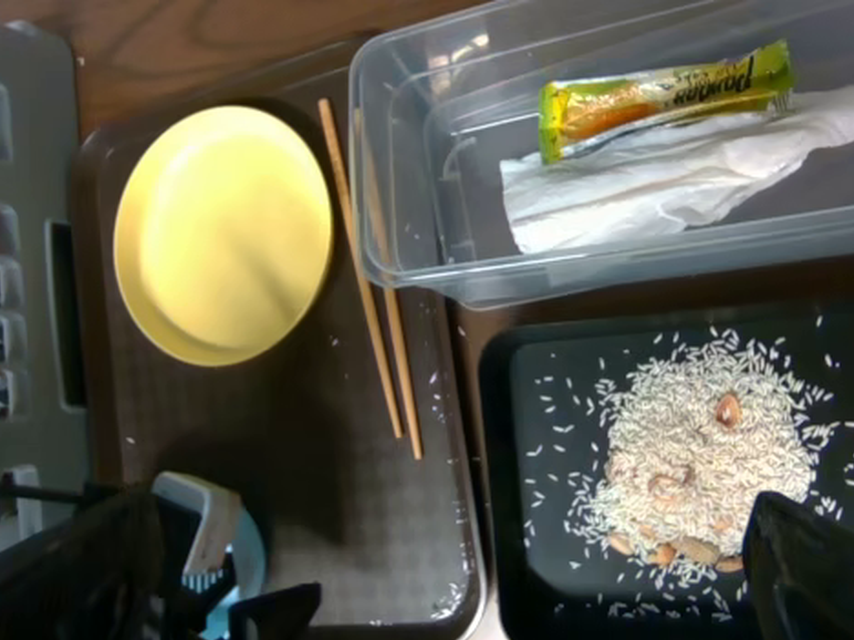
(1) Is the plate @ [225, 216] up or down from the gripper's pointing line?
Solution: It's down.
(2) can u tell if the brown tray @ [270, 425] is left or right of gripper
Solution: Left, as far as I can tell.
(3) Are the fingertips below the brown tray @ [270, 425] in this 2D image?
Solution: Yes.
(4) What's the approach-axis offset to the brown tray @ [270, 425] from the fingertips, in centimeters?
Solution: Approximately 28.1 centimeters.
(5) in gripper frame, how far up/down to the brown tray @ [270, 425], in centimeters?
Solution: You'd move 16.9 centimeters down.
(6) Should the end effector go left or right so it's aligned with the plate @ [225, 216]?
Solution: The answer is left.
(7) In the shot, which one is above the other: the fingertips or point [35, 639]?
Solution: The fingertips appear above point [35, 639] in the shot.
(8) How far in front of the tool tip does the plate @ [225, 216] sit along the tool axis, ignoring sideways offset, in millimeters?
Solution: 359 millimeters from the fingertips.
